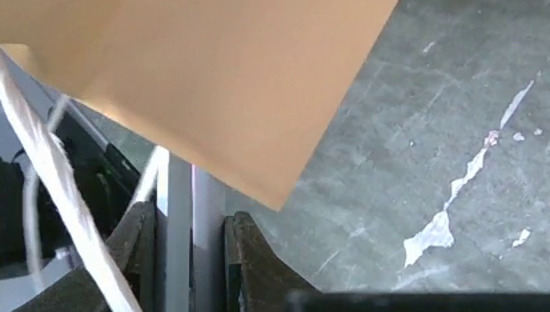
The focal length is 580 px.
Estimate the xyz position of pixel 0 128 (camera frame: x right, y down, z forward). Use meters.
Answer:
(-0.303, -0.030, 0.611)

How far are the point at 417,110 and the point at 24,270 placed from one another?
294 mm

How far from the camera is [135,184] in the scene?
469mm

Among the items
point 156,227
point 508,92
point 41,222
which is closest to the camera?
point 156,227

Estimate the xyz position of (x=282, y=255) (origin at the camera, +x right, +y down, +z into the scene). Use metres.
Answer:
(0.004, 0.064, 0.379)

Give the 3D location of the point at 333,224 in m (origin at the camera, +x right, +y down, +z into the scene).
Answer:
(0.033, 0.040, 0.347)

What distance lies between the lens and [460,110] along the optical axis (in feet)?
0.938

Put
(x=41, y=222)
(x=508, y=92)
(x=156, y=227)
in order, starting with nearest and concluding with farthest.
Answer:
(x=156, y=227), (x=508, y=92), (x=41, y=222)

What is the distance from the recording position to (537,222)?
0.895 feet

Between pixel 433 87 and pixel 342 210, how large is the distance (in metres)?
0.090

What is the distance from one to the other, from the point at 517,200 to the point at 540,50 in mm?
69

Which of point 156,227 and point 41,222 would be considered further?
point 41,222

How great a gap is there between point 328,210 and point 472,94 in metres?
0.110

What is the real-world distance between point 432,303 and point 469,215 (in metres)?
0.271

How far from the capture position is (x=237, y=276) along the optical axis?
97 mm

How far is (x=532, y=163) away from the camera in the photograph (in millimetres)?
269

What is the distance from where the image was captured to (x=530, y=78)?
263mm

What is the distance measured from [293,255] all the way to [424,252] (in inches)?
3.54

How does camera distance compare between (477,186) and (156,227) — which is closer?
(156,227)

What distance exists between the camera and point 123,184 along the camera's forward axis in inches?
18.43

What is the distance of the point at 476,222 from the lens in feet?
0.955

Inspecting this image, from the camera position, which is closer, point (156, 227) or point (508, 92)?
point (156, 227)

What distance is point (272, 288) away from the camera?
91 mm
